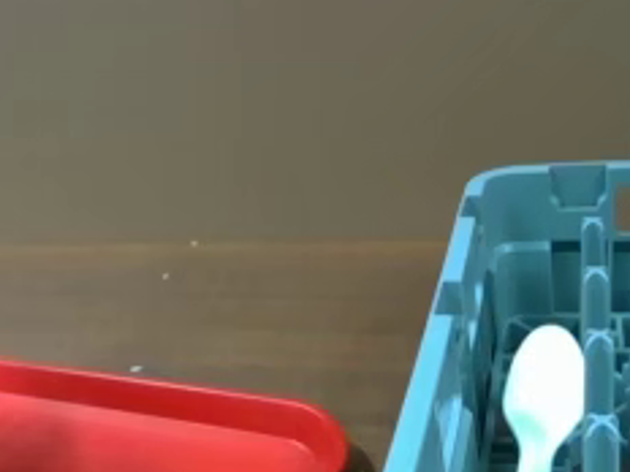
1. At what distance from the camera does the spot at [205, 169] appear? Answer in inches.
About 26.5 inches.
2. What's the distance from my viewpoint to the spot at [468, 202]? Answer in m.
About 0.425 meters.
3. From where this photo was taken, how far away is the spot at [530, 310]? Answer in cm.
About 45.7 centimeters.
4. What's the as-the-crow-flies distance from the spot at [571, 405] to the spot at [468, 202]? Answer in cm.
About 12.6 centimeters.
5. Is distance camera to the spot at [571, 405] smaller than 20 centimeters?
No.
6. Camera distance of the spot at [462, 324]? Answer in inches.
About 13.5 inches.
